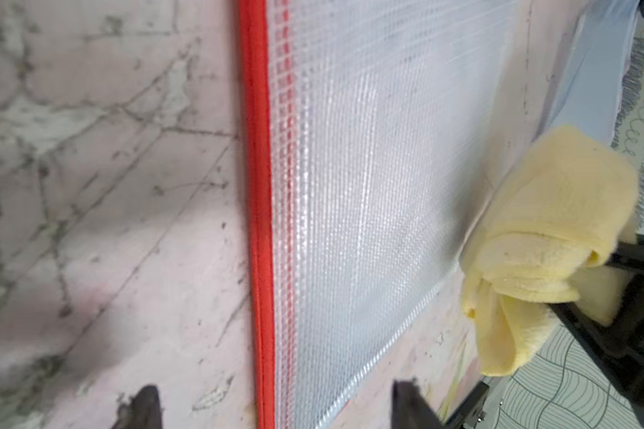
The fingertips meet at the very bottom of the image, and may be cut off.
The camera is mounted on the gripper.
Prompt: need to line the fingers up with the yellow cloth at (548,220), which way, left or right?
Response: My answer: right.

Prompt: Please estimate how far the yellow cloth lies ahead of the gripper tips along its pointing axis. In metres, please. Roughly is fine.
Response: About 0.10 m, forward only.

